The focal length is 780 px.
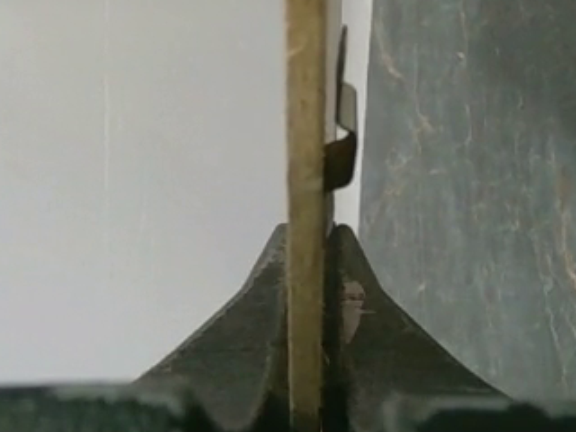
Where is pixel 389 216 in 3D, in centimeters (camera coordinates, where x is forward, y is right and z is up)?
(70.1, 9.2, 0.0)

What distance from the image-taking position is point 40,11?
0.64 metres

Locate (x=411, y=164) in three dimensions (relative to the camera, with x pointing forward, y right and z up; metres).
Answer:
(0.657, 0.105, 0.044)

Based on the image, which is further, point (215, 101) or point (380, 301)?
point (215, 101)

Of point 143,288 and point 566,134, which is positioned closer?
point 566,134

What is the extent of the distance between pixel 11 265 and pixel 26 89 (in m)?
0.15

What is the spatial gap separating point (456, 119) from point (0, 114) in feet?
1.22

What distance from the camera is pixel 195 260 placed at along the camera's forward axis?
0.75 m

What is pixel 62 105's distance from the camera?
0.66 meters

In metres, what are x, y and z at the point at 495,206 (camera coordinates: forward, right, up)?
(0.552, 0.149, 0.008)

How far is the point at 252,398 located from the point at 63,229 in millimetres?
650

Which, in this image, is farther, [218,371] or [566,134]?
[566,134]

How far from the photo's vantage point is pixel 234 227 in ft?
2.46

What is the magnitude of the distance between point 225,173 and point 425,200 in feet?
0.64

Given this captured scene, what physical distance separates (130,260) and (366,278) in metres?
0.63

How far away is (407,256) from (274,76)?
0.21m

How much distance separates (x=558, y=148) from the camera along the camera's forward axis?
0.48 meters

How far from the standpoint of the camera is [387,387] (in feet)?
0.25

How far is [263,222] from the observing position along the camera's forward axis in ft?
2.49

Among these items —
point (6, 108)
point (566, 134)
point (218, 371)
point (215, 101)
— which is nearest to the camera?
point (218, 371)

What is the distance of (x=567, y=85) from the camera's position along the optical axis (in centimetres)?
47.2

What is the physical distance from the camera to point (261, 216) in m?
0.76

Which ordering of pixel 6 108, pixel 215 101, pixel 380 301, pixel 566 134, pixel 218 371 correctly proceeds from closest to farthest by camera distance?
pixel 218 371, pixel 380 301, pixel 566 134, pixel 6 108, pixel 215 101
